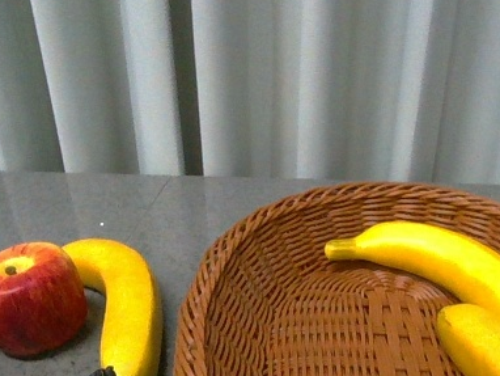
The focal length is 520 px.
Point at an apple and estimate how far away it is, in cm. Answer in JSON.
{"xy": [26, 295], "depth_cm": 31.6}
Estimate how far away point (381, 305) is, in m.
0.37
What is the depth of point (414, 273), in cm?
39.2
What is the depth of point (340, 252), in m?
0.40
